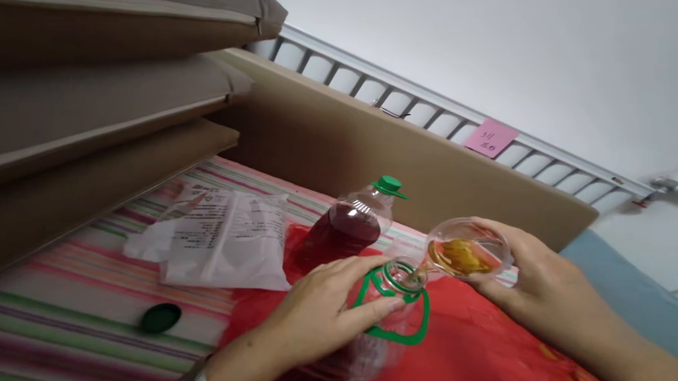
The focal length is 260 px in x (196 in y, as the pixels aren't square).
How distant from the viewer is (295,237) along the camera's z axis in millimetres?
613

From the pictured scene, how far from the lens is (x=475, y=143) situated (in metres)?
0.908

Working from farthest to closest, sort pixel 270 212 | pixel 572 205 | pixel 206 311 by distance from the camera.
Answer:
pixel 572 205 > pixel 270 212 > pixel 206 311

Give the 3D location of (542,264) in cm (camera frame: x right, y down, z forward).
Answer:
(14.8, 7.1, 18.9)

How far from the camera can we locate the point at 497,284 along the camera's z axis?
211mm

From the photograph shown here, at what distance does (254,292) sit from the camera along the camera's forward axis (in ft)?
1.477

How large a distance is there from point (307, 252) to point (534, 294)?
1.342 feet

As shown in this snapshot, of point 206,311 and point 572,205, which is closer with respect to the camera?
point 206,311

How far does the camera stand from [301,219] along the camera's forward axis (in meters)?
0.680

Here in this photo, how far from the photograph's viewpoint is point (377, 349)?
0.813 feet

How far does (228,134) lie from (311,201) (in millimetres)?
325

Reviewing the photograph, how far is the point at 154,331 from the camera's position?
0.361 m

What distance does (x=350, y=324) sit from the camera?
211mm

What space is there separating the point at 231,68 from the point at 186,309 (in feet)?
1.822

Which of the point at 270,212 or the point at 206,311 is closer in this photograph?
the point at 206,311

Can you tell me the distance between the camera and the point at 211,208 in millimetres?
536

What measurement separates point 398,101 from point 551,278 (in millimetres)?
842

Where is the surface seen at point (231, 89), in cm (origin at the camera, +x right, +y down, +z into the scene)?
(-22.4, -28.1, 55.1)

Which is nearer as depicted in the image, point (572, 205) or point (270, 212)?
point (270, 212)

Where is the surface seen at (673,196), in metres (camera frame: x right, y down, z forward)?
(1.351, 0.033, 0.987)

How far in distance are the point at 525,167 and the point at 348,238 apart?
0.869 m

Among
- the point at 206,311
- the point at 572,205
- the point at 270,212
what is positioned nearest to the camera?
the point at 206,311

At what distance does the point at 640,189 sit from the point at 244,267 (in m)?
1.513
